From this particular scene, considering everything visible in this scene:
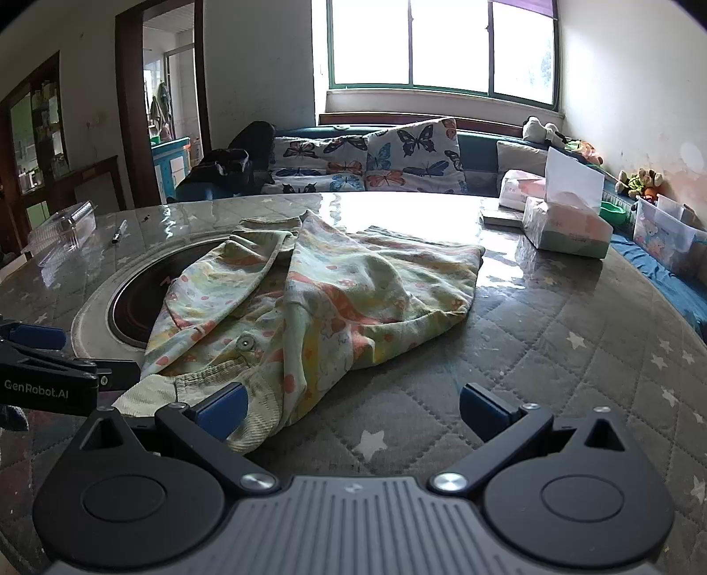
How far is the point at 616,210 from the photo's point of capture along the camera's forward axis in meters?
1.358

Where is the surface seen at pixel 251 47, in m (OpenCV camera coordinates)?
(-0.680, -1.717, 1.587)

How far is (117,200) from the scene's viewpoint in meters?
2.181

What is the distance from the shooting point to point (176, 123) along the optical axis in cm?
339.4

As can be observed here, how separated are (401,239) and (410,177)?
60.08 inches

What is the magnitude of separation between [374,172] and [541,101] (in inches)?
77.87

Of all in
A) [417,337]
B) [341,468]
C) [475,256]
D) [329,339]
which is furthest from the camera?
[475,256]

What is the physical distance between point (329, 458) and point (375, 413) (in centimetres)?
4.2

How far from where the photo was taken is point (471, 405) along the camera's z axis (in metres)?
0.115

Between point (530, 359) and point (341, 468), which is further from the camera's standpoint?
point (530, 359)

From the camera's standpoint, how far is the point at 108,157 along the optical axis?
198.6 cm

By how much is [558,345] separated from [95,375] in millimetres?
328

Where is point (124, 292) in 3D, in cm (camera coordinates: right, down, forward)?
(-28.7, -1.7, 33.7)

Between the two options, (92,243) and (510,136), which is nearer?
(92,243)

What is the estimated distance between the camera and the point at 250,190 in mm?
1711

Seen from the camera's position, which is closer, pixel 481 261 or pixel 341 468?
pixel 341 468

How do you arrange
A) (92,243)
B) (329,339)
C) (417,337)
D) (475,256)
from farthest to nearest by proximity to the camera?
(92,243), (475,256), (417,337), (329,339)

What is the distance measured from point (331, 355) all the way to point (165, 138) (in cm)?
439.0

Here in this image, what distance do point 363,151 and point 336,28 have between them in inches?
58.71

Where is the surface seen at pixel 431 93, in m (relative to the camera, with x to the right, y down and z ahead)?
(0.629, -1.720, 2.202)

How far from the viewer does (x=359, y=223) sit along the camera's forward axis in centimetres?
46.9

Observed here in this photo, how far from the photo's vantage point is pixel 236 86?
69.00 inches

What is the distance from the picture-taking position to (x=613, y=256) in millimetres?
391
